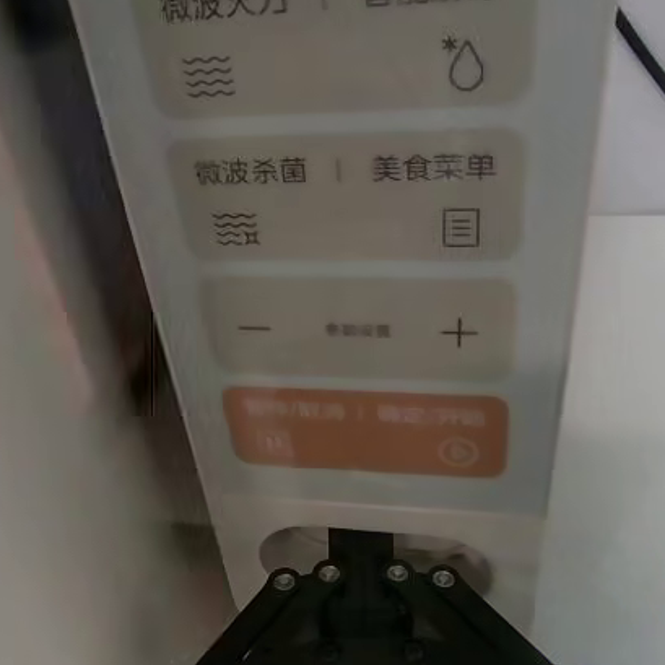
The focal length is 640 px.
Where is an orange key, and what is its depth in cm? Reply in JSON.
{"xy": [363, 434], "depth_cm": 13.4}
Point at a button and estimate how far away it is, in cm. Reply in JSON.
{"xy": [472, 551], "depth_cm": 14.9}
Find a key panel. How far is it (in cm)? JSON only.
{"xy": [343, 221], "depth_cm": 10.9}
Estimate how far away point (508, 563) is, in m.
0.150
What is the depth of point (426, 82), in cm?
9.4
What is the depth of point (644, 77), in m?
0.358
